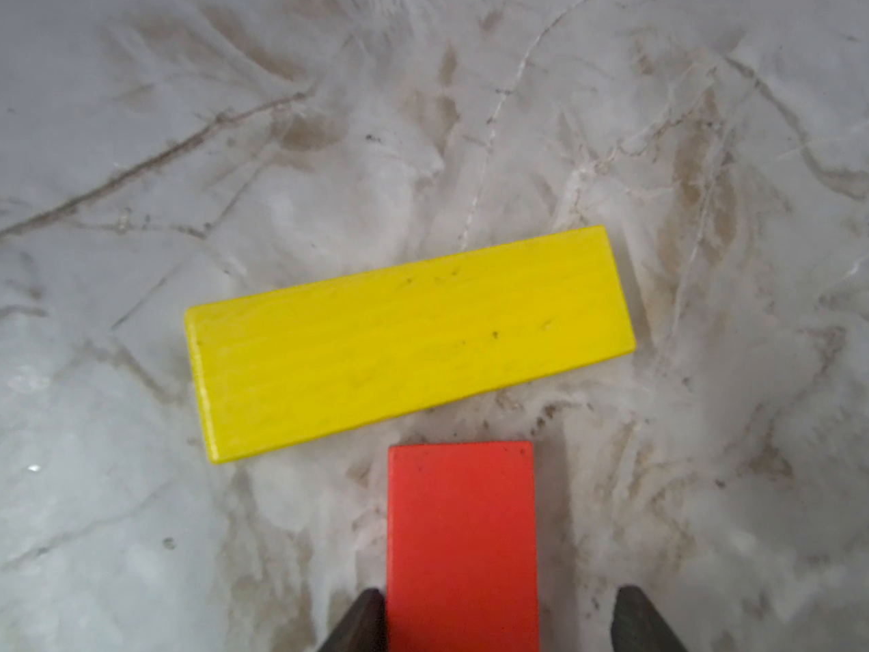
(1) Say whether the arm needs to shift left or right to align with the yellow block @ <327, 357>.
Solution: Left
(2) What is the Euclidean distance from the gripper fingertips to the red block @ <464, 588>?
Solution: 0.6 inches
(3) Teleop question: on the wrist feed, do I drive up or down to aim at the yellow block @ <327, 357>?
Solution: Up
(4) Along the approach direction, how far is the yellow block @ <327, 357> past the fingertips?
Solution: 0.7 inches
